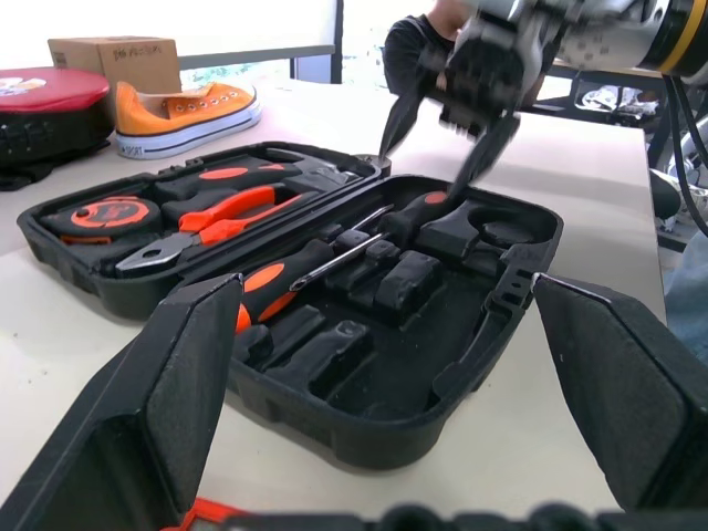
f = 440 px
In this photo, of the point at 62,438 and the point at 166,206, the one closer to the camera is the point at 62,438.
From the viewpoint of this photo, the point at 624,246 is 33cm away.
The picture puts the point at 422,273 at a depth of 24cm.
